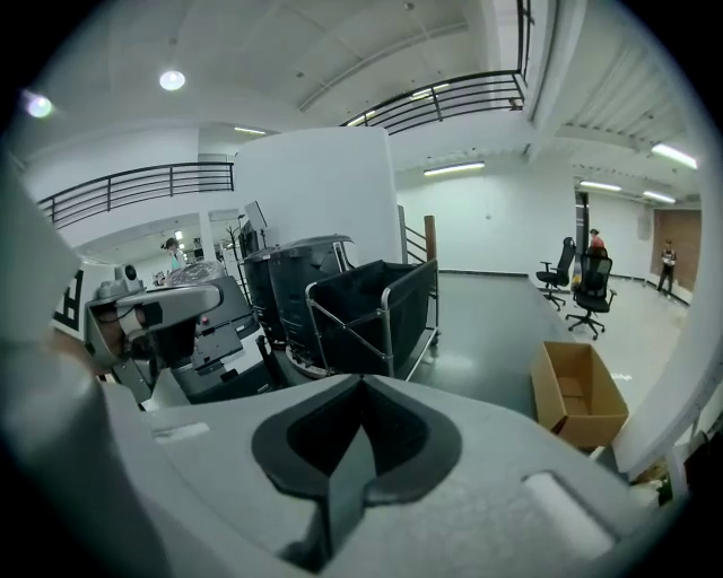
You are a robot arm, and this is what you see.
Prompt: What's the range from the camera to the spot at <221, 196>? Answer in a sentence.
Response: From the viewpoint of this photo, the spot at <221, 196> is 3.08 m away.

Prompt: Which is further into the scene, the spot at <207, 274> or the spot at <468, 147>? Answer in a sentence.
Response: Measured from the camera, the farther of the spot at <207, 274> and the spot at <468, 147> is the spot at <468, 147>.

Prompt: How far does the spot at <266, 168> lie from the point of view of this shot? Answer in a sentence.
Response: Looking through the camera, the spot at <266, 168> is about 2.19 m away.

